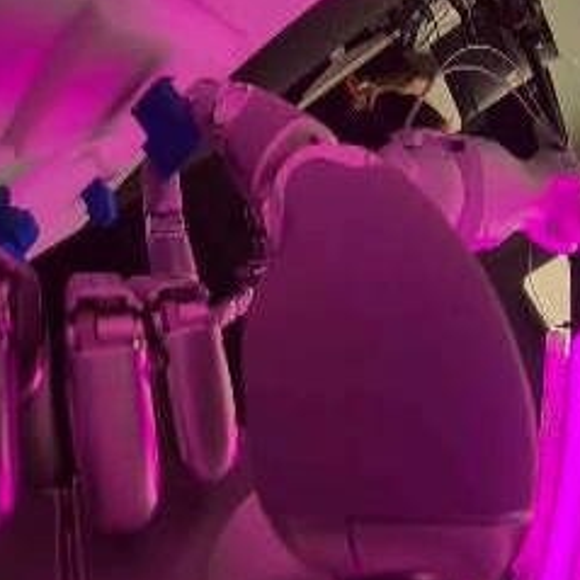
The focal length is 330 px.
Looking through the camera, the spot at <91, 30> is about 61 millimetres away.
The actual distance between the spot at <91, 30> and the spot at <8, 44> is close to 21 millimetres.
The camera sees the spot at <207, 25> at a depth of 112 millimetres.
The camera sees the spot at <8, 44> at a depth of 47 millimetres.
